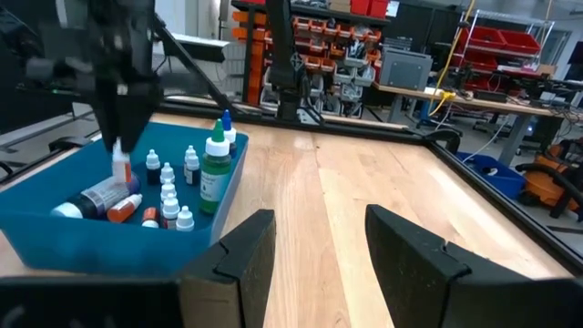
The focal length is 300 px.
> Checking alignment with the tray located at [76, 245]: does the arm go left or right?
left
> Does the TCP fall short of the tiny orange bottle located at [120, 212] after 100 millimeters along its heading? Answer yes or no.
yes
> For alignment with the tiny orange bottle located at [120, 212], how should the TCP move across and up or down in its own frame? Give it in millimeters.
left 199 millimeters / down 104 millimeters
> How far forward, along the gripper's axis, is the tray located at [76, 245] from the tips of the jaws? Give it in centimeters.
approx. 10.0 centimeters
